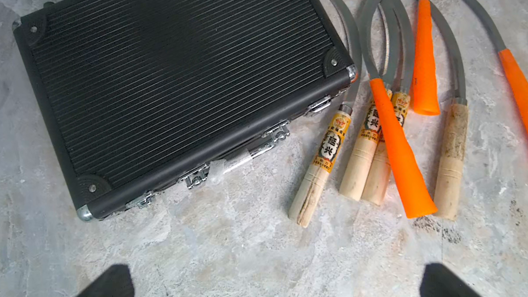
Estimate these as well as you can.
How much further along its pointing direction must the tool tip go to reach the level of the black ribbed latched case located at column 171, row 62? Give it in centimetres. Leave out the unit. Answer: 22.0
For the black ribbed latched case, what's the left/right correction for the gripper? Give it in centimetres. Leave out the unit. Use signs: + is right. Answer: -10.4
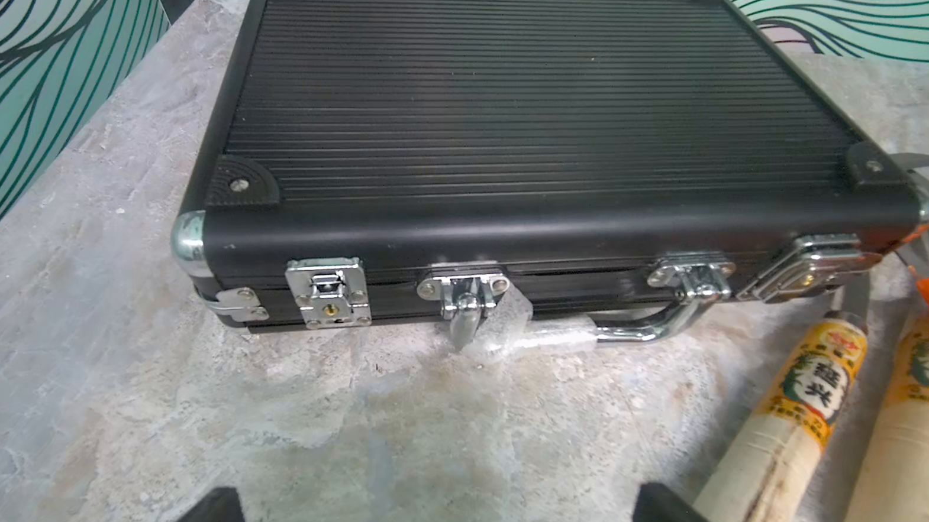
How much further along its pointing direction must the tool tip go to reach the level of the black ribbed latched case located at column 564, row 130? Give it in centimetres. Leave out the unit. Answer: 11.8
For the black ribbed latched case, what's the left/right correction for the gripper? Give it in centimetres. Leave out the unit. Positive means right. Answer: 5.5
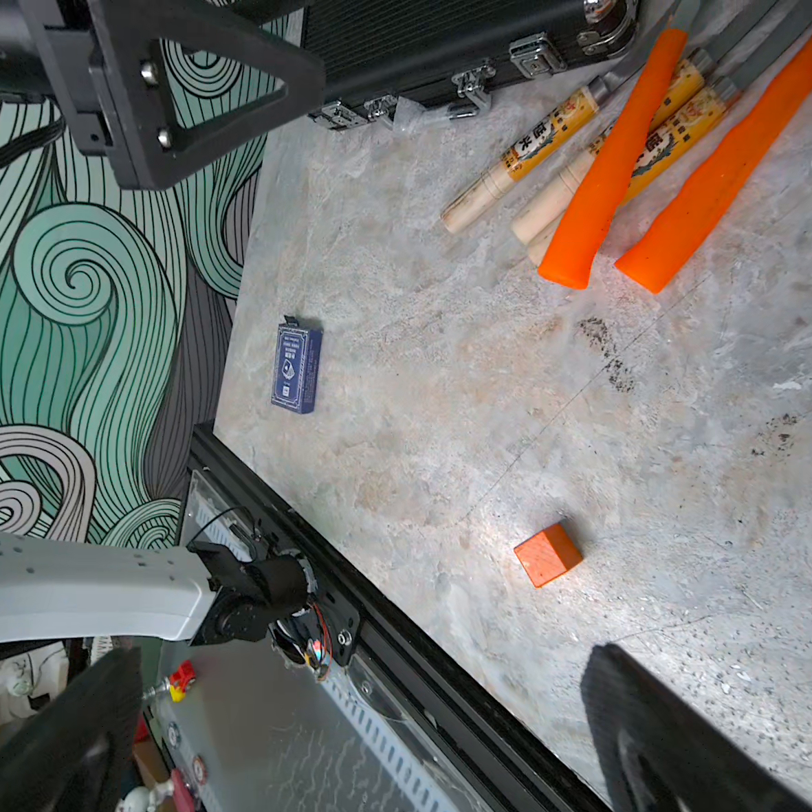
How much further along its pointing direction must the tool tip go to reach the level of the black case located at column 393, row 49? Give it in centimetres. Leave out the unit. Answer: 38.9
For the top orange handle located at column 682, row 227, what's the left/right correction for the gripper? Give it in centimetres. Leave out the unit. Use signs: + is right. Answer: 19.2
